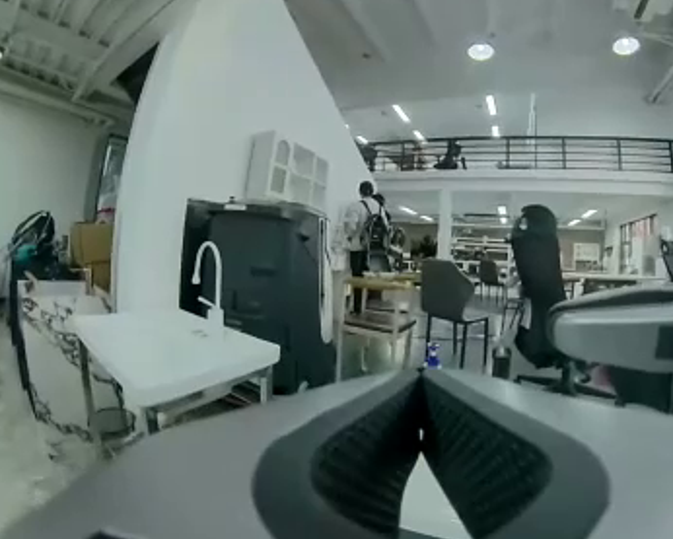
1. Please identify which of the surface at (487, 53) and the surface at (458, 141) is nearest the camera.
The surface at (487, 53)
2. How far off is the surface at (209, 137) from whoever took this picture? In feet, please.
7.8 feet
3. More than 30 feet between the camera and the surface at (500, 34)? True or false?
False
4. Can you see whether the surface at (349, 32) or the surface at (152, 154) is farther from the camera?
The surface at (349, 32)
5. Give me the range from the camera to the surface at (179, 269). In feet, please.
4.9 feet
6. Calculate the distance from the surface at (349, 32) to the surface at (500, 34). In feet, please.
11.7 feet
